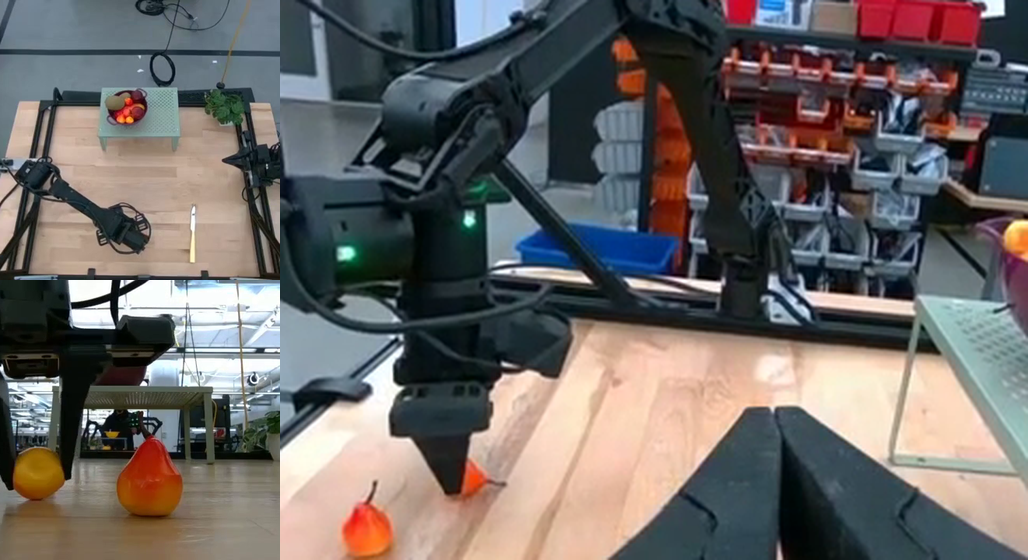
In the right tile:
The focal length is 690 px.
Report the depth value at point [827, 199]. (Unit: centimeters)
255.2cm.
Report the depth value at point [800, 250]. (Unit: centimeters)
262.8cm.
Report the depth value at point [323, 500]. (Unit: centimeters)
50.4cm.
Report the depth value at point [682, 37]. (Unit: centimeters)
58.1cm.
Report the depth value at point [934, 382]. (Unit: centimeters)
74.0cm.
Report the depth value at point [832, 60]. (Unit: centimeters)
247.0cm.
